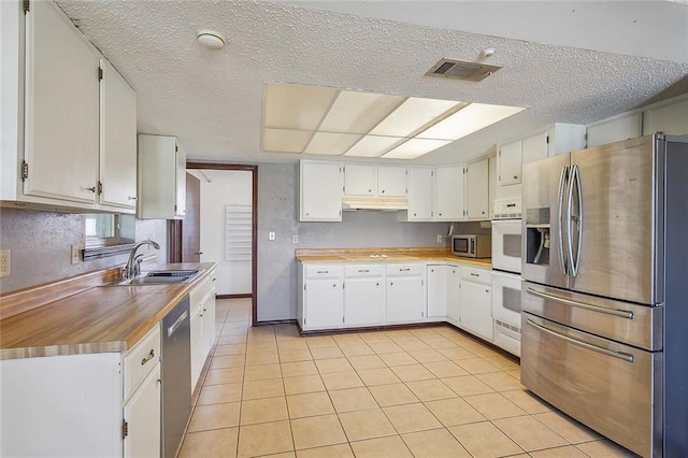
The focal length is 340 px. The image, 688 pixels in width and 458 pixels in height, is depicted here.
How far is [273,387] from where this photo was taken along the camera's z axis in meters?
2.70

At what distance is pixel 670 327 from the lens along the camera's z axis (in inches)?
72.4

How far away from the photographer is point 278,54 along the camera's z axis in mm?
1673

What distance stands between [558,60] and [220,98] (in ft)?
6.45

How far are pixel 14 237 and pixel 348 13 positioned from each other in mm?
1758

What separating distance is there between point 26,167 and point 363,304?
339cm

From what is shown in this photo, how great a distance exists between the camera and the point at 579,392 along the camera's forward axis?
7.05ft

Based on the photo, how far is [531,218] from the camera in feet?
8.47

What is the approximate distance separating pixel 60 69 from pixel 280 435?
7.11ft

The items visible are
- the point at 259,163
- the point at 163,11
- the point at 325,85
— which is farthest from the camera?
the point at 259,163

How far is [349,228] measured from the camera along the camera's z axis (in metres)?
4.75

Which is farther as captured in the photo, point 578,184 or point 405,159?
point 405,159

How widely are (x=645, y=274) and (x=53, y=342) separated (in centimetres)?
269

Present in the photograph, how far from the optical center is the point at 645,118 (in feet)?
7.98

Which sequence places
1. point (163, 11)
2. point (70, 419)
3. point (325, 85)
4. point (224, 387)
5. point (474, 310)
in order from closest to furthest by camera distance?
point (70, 419) < point (163, 11) < point (325, 85) < point (224, 387) < point (474, 310)

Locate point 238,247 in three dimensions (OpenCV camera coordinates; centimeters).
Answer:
(-183, 33, 588)

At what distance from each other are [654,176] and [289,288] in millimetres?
3758

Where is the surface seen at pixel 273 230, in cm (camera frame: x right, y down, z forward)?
(-93, 2, 447)

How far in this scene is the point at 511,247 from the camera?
3176 mm

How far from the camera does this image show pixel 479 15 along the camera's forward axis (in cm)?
149

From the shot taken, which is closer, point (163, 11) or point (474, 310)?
point (163, 11)

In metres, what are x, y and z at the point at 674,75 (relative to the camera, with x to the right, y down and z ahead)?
(1.88, -0.87, 1.94)
